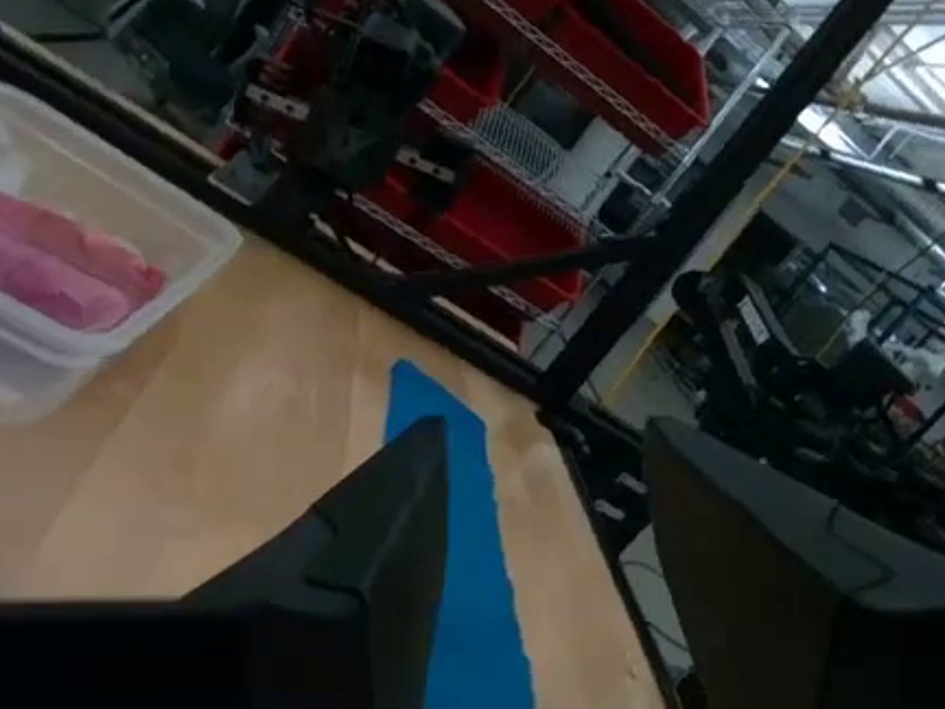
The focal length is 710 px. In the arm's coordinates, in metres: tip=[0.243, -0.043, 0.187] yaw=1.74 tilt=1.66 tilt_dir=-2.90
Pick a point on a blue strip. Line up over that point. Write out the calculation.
Blue strip: at (482, 672)
Spot straight below the gripper: below the image
Error right in the image ~ 0.120 m
Error up in the image ~ 0.214 m
Image right, in the arm's axes = (cos(yaw), sin(yaw)) = (cos(1.74), sin(1.74)) = (-0.168, 0.986)
Image up, in the arm's axes = (-sin(yaw), cos(yaw)) = (-0.986, -0.168)
Move = error right * image right + error up * image up = 0.120 * (-0.168, 0.986) + 0.214 * (-0.986, -0.168) = (-0.231, 0.082) m
New position = tip + move = (0.243, -0.043) + (-0.231, 0.082) = (0.012, 0.039) m
Distance to move = sqrt((-0.231)**2 + 0.082**2) = 0.245 m
Lined up before the move (within 0.02 m)? 0.245 >= 0.02, so no
